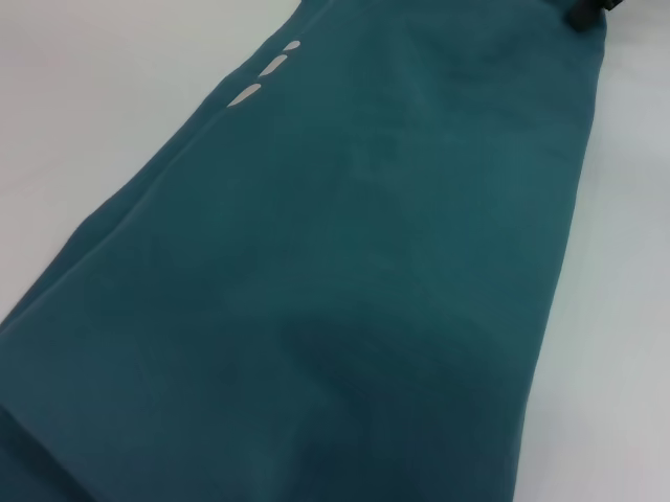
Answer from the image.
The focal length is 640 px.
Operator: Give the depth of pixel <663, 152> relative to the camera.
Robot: 40.4 cm
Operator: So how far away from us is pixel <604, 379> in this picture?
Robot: 28.2 cm
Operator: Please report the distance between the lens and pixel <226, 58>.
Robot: 50.2 cm
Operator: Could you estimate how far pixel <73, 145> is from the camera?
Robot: 41.1 cm
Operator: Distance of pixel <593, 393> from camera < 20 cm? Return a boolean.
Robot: false
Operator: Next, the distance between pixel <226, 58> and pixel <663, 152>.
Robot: 31.8 cm
